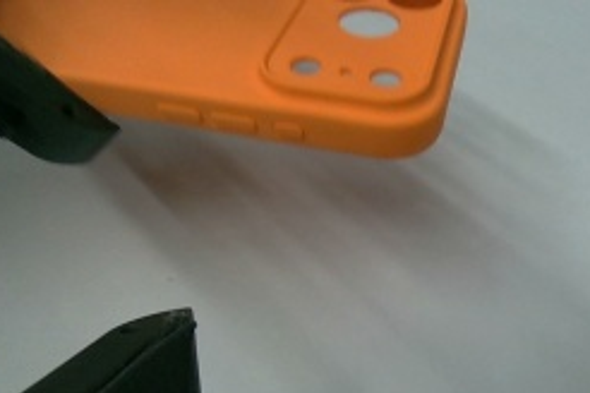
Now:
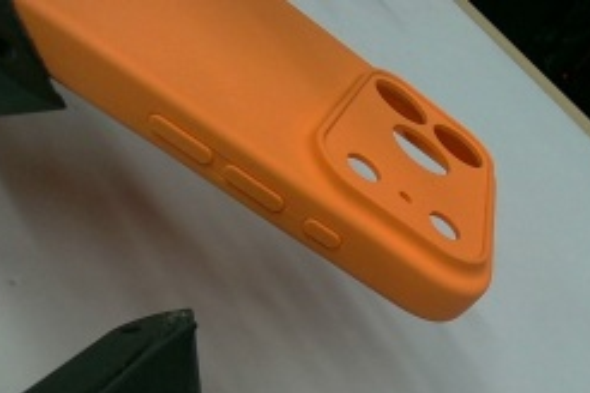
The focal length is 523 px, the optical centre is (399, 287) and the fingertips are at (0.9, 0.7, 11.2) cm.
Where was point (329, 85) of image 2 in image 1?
[277, 14]
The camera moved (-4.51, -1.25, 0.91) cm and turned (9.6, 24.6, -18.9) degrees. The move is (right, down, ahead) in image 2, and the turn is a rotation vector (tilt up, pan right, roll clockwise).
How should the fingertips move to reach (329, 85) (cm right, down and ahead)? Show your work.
In image 1: (277, 14)
Lens distortion: small
Without the rotation = (277, 14) rotated by (-9.6, -24.6, 18.9) degrees = (123, 17)
Parallax in x = 123 - 329 = -206 px
Pixels from centre = 123 - 399 = -276 px
Depth = (focal length * move right - pixels from centre * move ahead) / parallax = (523 * (-4.51) - (-276) * 0.91) / (-206) = (-2358.73 - (-251.16)) / (-206) = -2107.57 / (-206) = 10.2 cm
Right of the camera = (x - centre x) * depth / focal length = (329 - 399) * 10.2 / 523 = -1.4 cm
Down from the camera = (y - centre y) * depth / focal length = (85 - 287) * 10.2 / 523 = -3.9 cm
Offset = (right, down, depth) - fingertips = (-1.4, -3.9, 10.2) - (0.9, 0.7, 11.2) = (-2.3, -4.6, -1.0) cm
If I closed now, would that point be between the fingertips? no
